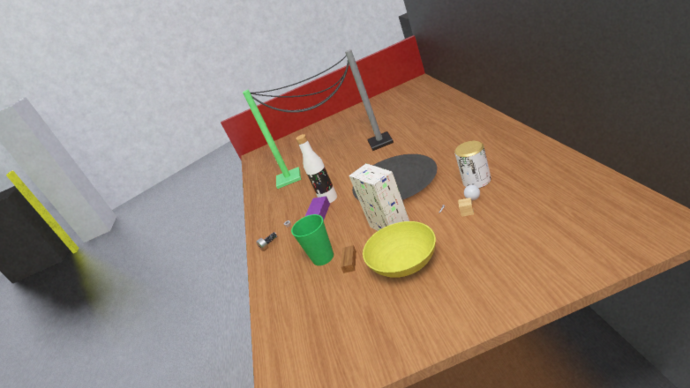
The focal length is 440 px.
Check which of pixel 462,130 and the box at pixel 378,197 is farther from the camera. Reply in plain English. pixel 462,130
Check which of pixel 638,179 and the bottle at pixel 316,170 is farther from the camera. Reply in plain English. the bottle at pixel 316,170
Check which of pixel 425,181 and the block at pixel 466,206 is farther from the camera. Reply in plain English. pixel 425,181
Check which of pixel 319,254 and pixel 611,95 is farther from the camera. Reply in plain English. pixel 319,254
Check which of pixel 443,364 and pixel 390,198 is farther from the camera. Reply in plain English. pixel 390,198
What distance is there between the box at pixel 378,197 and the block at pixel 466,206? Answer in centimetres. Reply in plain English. About 22.0 centimeters apart.
